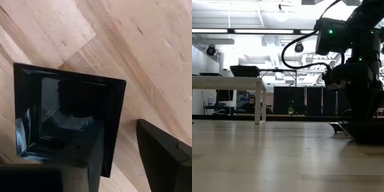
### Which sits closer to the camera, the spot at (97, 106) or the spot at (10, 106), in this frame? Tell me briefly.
The spot at (97, 106) is nearer the lens.

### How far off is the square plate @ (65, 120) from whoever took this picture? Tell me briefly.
About 11.0 centimeters from the camera.

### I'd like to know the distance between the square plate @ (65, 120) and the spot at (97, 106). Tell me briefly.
Close to 2.4 centimeters.

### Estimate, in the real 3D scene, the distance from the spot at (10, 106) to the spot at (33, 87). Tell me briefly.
Close to 3.5 centimeters.

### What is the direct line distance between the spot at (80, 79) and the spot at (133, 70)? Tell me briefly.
approx 3.0 centimeters

